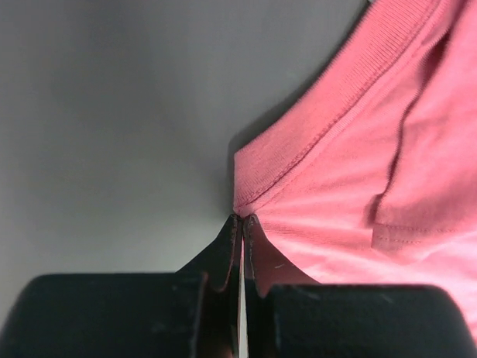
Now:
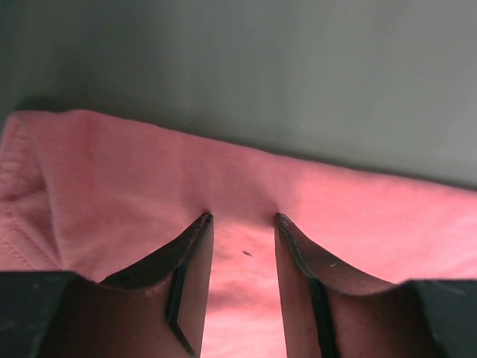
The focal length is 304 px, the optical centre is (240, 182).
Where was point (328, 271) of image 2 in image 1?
on the gripper
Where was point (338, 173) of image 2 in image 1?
out of view
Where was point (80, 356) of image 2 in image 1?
on the gripper
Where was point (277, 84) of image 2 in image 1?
out of view
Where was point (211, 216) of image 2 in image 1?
on the gripper
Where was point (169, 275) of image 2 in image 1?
on the gripper
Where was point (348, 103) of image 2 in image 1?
out of view
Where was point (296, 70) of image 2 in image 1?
out of view
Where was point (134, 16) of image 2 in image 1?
out of view
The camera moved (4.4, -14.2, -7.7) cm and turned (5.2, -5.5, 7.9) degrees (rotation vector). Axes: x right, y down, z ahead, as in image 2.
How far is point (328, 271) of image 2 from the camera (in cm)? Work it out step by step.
Same point in image 1: it moves with the camera, so can't triangulate
Depth by eye ≈ 7.8 cm
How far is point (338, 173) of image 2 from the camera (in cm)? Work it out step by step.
Same point in image 1: out of view, so can't triangulate
Depth by eye ≈ 15.2 cm
